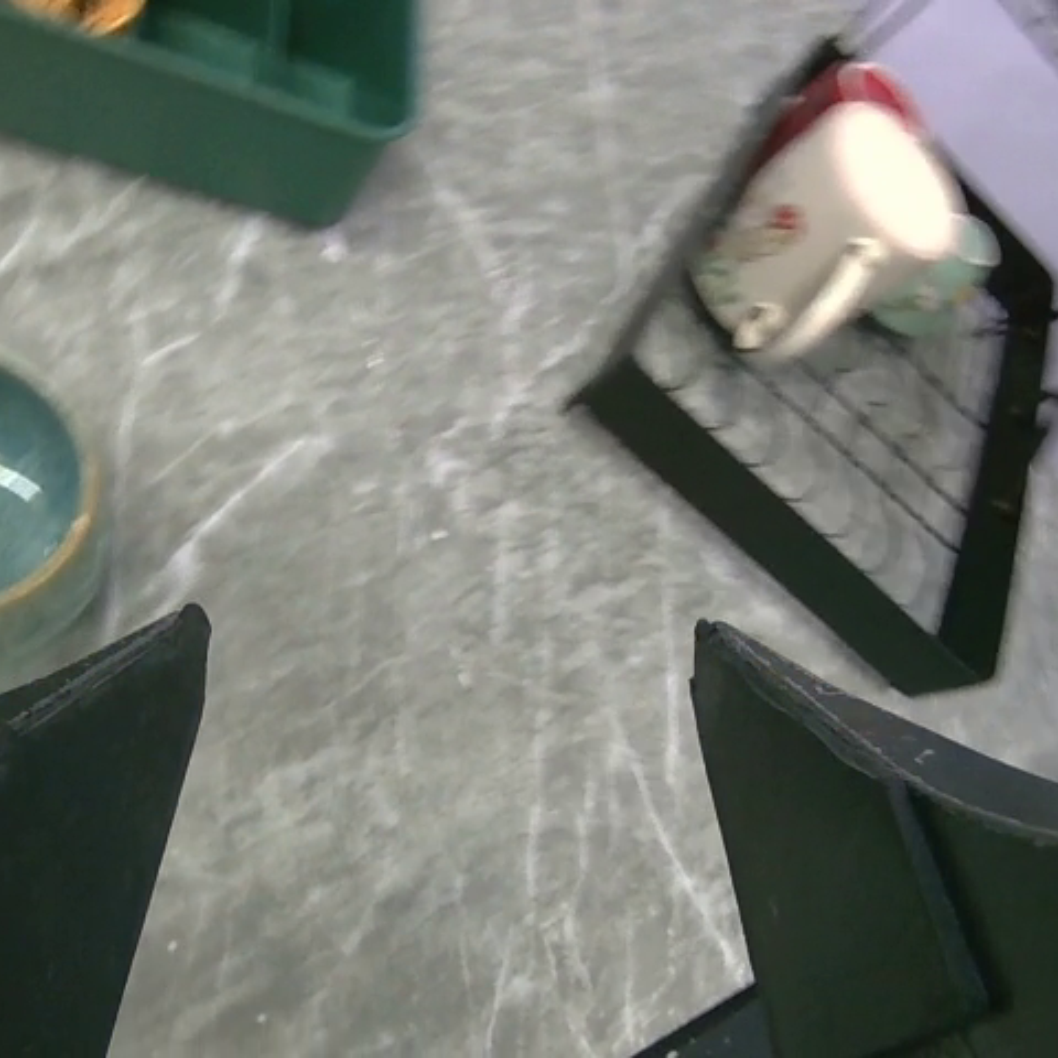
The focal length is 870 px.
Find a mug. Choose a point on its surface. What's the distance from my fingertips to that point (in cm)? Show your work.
Where the fingertips would meet: pixel (447, 637), depth ≈ 14.9 cm
Mug: pixel (845, 219), depth ≈ 45.3 cm
Forward = object depth - fingertip depth = 45.3 - 14.9 = 30.4 cm
Right of the fingertips ≈ 19.8 cm
Down from the fingertips ≈ -18.4 cm
Total distance = √(forward² + right² + down²) = √(30.4² + 19.8² + (-18.4)²) = 40.7 cm
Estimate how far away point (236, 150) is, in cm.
38.6
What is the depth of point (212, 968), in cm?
32.1
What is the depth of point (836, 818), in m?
0.09
